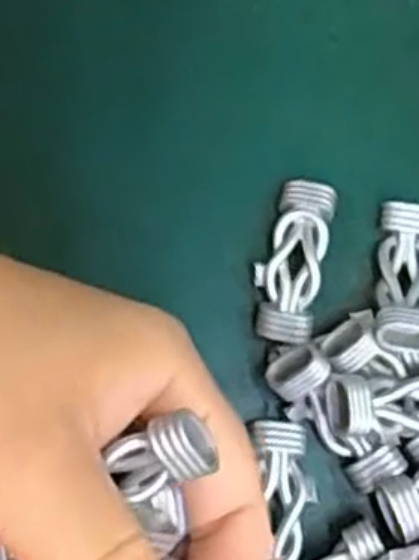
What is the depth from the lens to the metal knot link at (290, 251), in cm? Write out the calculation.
Opposite edges: (306, 179), (274, 343)
True span across the view ~ 4.7 cm
Span in the image = sqrt((306 - 274)**2 + (343 - 179)**2) = 167 px
Focal length ~ 940 px
Distance = focal length * true span / span in the image = 940 * 4.7 / 167 = 26.5 cm
